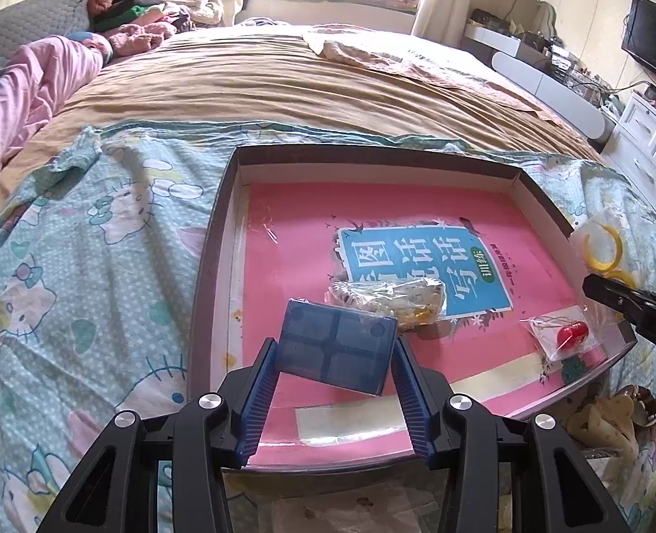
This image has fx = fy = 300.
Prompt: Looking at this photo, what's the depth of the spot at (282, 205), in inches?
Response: 9.0 inches

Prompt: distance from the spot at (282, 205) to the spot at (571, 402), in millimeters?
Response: 272 millimeters

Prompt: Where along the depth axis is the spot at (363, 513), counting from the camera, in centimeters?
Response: 9.8 centimeters

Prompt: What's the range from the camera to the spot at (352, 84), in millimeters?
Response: 463 millimeters

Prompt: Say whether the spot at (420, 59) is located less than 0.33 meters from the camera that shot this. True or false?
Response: false

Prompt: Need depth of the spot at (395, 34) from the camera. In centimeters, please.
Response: 110.6 centimeters

